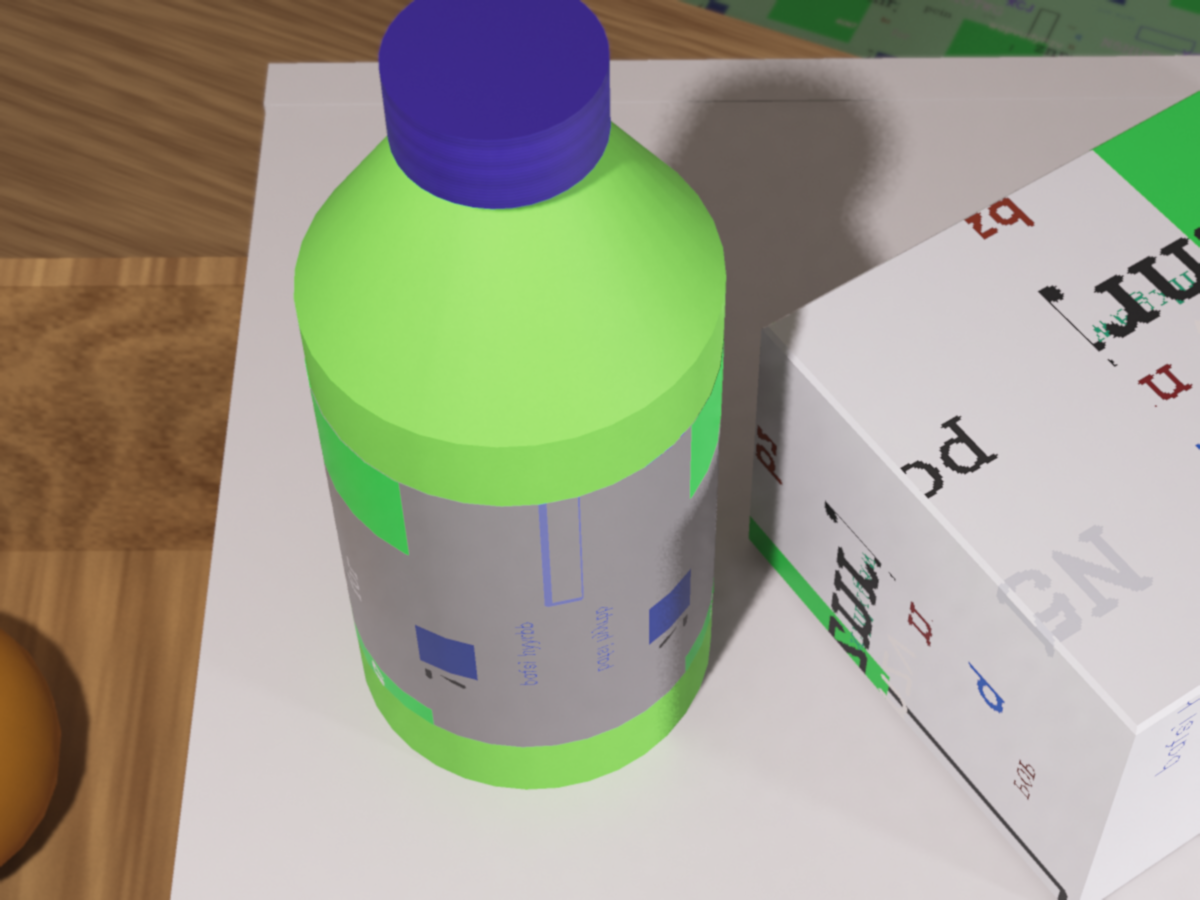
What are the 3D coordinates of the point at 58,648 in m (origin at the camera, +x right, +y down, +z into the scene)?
(-0.135, 0.050, 0.590)

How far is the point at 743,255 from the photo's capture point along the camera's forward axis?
472 mm

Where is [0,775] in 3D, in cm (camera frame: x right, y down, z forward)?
(-13.1, 7.1, 51.6)

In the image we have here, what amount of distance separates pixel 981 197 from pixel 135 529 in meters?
0.239

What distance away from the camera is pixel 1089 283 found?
0.386m

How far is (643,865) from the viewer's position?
1.292 ft

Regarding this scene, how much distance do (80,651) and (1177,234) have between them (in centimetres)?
31.2

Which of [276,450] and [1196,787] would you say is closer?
[1196,787]

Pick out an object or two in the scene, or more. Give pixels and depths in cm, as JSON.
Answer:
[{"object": "bottle", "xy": [518, 401], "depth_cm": 32.0}]

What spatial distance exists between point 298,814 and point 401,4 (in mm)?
609

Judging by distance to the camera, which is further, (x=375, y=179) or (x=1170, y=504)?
(x=1170, y=504)

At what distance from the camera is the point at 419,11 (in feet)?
1.020

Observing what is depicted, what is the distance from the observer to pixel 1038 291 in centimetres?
38.5

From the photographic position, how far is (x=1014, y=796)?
15.10 inches

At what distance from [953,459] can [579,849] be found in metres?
0.093

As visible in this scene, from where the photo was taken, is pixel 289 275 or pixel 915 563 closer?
pixel 915 563

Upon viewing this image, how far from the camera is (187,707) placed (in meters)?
0.579

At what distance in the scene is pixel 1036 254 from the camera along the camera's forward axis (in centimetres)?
38.9
